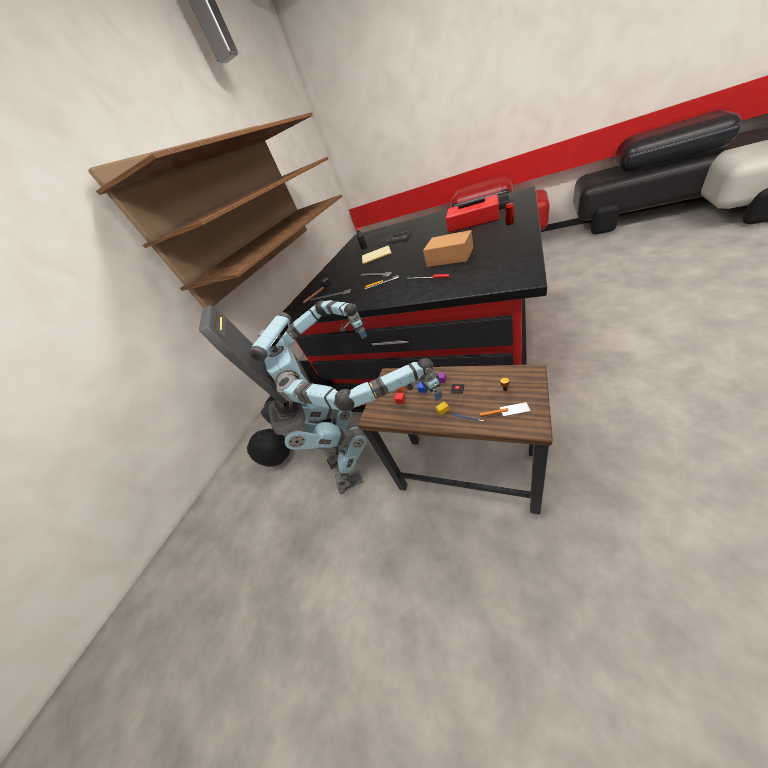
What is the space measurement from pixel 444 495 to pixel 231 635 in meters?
1.714

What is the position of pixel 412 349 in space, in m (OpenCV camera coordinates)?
(0.215, -0.261, 2.117)

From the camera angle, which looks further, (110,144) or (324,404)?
(110,144)

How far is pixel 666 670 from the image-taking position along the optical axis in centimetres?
123.2

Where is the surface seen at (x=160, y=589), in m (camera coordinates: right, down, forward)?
(-1.816, 1.669, 2.275)

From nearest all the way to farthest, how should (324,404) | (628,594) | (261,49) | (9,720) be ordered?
(324,404) → (628,594) → (9,720) → (261,49)

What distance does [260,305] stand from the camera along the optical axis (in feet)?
11.695

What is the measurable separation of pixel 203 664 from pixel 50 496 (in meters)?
1.568

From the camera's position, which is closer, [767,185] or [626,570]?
[626,570]

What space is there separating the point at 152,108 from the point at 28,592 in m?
3.938

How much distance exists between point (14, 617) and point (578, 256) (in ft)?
20.485

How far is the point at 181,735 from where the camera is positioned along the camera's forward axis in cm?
159.9

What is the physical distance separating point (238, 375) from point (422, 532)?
103.98 inches

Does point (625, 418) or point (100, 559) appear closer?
point (625, 418)

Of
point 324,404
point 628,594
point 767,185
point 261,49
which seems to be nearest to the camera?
point 324,404

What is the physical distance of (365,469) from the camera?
2455mm

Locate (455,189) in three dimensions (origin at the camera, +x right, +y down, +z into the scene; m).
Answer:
(1.148, -3.123, 4.497)

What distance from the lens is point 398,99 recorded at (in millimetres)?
4047

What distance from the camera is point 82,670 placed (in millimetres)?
2024

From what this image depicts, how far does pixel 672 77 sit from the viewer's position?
10.567 ft

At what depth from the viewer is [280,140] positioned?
3861 mm

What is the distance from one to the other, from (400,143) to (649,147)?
10.591ft

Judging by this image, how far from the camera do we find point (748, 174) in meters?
2.840
